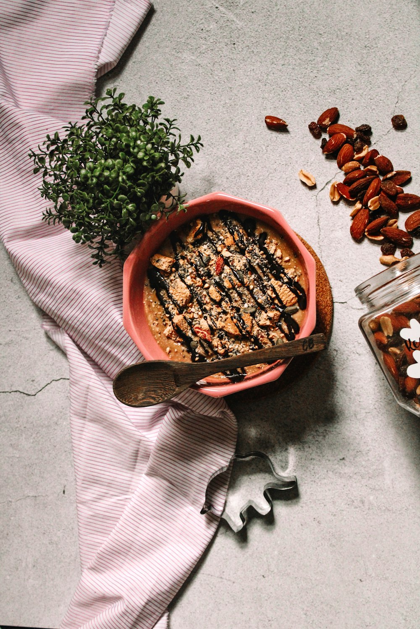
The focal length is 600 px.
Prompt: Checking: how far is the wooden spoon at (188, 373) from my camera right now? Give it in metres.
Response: Roughly 0.435 m.

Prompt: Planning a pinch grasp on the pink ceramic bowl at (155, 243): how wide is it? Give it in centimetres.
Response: Roughly 14.6 cm.

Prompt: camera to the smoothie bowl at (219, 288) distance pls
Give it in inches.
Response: Roughly 18.5 in.

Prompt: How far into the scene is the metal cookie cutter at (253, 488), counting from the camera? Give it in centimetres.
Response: Roughly 50.3 cm.

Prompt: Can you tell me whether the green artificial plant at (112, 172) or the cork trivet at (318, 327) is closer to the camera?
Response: The green artificial plant.

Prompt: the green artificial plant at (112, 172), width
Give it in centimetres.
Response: Roughly 11.5 cm.

